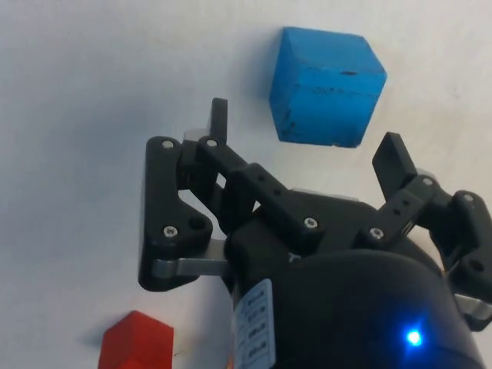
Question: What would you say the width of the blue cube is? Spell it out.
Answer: Seven centimetres.

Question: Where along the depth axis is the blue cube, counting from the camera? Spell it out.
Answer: Twenty-five centimetres.

